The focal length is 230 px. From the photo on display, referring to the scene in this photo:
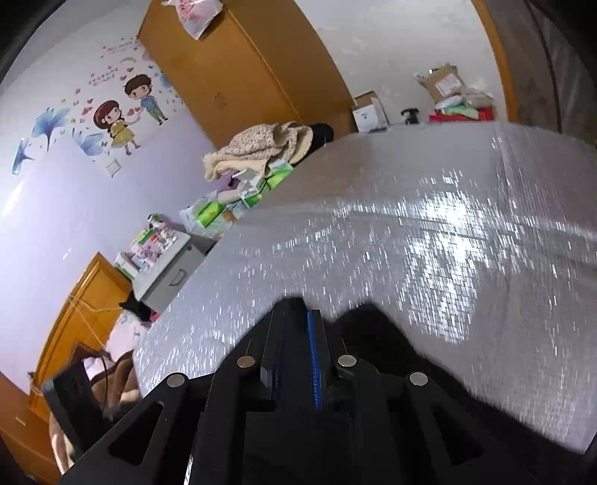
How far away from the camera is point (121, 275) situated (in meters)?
1.036

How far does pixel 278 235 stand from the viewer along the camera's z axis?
35.7 cm

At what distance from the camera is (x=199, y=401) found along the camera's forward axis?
6.1 centimetres

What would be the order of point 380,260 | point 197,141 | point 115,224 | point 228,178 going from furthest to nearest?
point 197,141
point 115,224
point 228,178
point 380,260

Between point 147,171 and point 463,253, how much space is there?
5.192 ft

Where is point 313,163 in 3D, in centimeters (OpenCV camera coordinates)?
(3.9, -21.4, 50.5)

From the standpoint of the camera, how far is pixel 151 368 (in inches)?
11.50

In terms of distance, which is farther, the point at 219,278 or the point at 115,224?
the point at 115,224

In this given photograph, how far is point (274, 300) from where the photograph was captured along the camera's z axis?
26.5 centimetres

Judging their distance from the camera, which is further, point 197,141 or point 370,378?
point 197,141

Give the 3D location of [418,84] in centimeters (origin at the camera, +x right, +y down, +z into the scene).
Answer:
(65.7, -92.9, 85.1)

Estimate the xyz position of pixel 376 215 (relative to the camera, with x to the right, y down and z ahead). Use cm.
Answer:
(9.9, -5.0, 27.3)

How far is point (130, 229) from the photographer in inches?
45.27

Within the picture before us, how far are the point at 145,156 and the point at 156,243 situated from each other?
605mm

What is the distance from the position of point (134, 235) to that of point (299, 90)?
1254mm

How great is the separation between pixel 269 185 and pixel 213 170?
418 millimetres

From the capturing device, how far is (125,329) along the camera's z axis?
0.865 m

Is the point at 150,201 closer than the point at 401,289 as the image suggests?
No

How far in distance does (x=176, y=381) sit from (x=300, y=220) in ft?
1.029

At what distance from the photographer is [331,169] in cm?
43.2

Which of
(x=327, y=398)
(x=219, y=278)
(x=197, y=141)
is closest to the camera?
(x=327, y=398)

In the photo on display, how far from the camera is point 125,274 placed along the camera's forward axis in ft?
3.425

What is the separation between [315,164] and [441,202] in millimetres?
333
